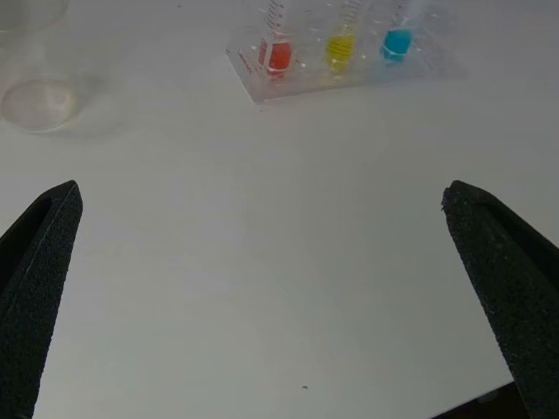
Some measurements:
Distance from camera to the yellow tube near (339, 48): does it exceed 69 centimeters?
No.

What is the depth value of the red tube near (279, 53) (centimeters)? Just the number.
47.2

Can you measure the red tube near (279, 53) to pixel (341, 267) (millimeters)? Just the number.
233

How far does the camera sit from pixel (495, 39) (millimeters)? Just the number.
609

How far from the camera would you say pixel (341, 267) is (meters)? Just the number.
0.373

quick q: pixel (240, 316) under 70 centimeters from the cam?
Yes.

